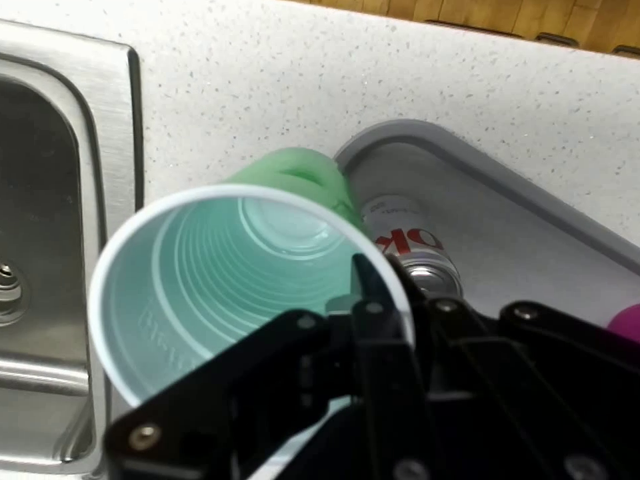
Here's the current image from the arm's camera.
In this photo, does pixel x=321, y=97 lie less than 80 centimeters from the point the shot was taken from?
Yes
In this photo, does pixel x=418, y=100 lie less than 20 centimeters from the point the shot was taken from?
No
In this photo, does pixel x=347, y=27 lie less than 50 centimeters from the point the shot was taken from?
Yes
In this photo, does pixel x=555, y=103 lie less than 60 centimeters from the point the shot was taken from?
Yes
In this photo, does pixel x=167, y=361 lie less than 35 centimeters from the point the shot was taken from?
Yes
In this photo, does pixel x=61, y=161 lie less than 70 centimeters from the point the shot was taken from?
Yes
